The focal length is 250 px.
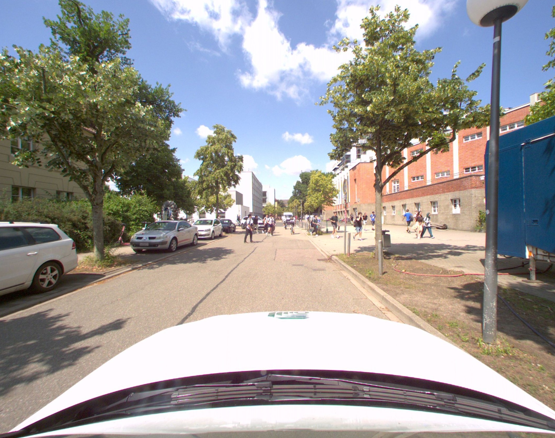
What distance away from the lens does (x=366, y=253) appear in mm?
10243

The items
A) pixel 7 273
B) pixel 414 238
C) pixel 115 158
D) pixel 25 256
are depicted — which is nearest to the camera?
pixel 7 273

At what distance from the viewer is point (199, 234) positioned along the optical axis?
54.8ft

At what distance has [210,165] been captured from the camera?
71.6 feet

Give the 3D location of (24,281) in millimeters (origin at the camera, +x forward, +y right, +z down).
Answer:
(4917, -4743, 1162)

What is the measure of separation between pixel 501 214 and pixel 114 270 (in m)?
10.1

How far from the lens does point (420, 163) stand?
31294mm

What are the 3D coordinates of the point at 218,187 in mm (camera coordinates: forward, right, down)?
(21322, -4921, -2598)

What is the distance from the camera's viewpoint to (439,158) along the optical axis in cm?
2900

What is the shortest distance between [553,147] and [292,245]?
10904mm

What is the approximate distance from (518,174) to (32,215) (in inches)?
601

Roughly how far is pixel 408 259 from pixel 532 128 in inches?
172

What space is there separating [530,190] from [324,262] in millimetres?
5497

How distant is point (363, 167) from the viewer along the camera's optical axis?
36137 mm

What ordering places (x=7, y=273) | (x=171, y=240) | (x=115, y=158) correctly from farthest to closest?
(x=171, y=240) → (x=115, y=158) → (x=7, y=273)

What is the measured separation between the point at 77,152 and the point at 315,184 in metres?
17.9

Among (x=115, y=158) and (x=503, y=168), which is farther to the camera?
(x=115, y=158)

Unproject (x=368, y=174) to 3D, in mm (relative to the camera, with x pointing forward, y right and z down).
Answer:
(36115, 13297, -6386)

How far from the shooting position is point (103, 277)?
6837 millimetres

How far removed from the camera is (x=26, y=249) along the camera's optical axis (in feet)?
16.5

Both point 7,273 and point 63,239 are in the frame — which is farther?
point 63,239

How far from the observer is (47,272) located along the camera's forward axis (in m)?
5.50

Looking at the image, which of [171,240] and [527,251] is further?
[171,240]
